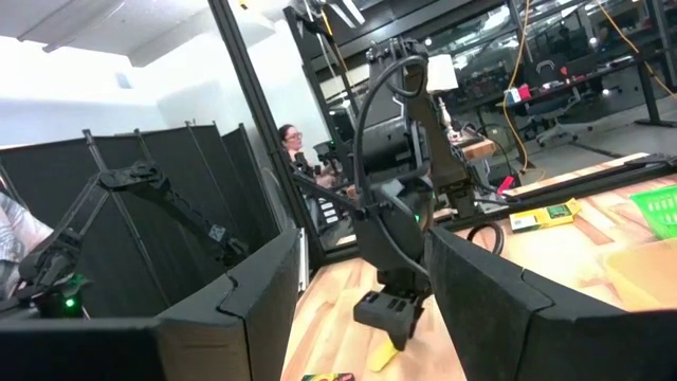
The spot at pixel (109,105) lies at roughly 131.4 inches from the camera.
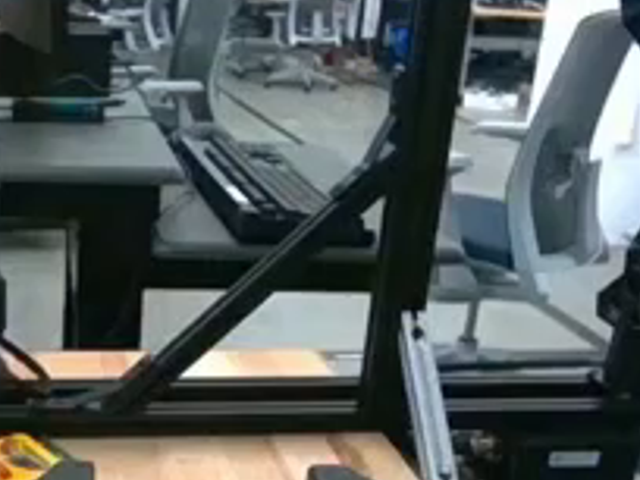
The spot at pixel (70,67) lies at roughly 50.6 inches from the camera.
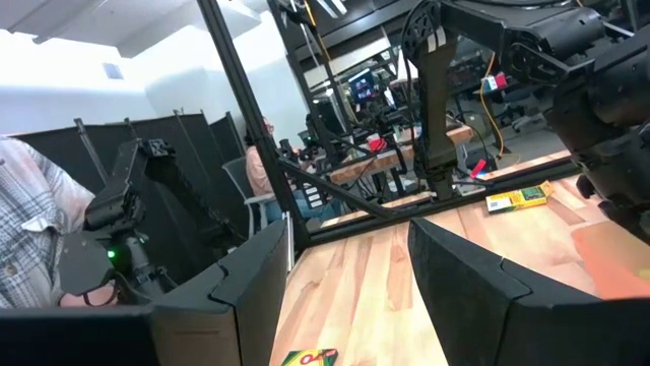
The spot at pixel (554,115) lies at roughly 12.0 inches from the camera.
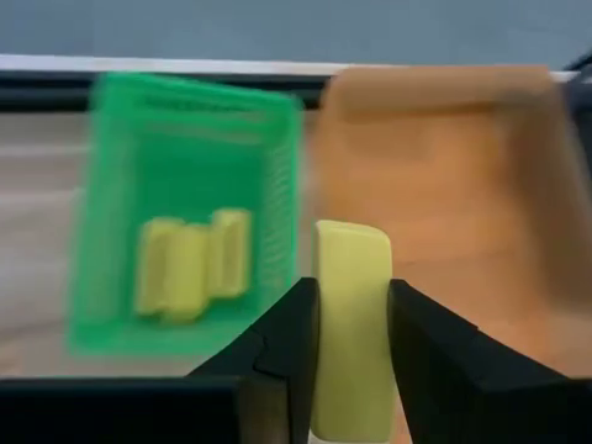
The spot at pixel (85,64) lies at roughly 11.1 inches from the camera.
